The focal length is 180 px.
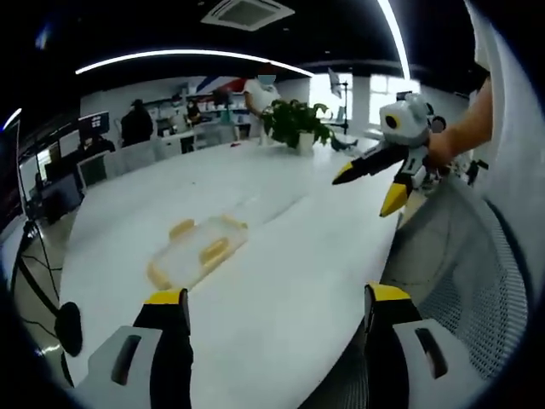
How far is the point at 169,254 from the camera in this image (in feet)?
0.899

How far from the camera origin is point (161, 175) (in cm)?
68.6

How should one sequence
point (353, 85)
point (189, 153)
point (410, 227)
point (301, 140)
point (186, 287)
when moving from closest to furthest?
1. point (186, 287)
2. point (410, 227)
3. point (301, 140)
4. point (189, 153)
5. point (353, 85)

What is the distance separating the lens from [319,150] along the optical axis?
1002 mm

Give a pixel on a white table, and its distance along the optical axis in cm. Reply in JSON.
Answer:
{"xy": [281, 281], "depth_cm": 23.9}

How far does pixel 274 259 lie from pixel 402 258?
0.229 metres

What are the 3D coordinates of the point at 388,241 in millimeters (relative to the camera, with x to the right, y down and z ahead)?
(219, 71, 300)

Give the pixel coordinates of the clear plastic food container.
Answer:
[197, 251]

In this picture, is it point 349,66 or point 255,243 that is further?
point 349,66

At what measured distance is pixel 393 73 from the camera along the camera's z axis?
3.397 meters

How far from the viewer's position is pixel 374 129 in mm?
4567

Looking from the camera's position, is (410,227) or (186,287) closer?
(186,287)

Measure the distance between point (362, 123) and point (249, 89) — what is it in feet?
15.032

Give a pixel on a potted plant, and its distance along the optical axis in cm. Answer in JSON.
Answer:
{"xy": [294, 126], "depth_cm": 80.7}

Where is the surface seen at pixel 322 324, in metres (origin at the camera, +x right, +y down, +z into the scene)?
(0.054, 0.141, 0.177)

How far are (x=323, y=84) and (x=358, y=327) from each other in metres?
6.389

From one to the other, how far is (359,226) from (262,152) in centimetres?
71.0

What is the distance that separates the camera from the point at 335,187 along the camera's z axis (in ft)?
1.739

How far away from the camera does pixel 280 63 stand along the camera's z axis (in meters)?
4.236

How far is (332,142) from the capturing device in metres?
0.990
